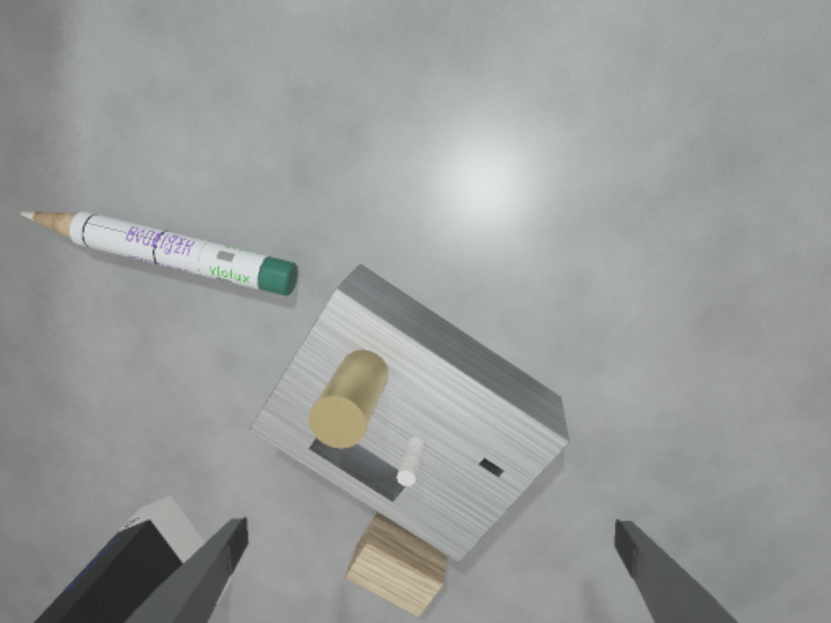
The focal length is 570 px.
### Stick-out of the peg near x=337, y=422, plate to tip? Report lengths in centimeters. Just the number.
4.2

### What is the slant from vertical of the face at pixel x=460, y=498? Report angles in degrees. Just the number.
90

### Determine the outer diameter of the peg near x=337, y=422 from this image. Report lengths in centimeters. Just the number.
2.1

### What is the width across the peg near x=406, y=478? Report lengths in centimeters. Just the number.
0.7

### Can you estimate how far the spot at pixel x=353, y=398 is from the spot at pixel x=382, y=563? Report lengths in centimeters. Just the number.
13.8

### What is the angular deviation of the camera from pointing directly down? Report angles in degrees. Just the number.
21

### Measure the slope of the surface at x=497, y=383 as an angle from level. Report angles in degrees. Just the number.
89

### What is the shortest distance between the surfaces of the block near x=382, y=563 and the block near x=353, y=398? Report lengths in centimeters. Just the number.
3.0

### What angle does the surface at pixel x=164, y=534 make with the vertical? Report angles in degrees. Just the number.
0

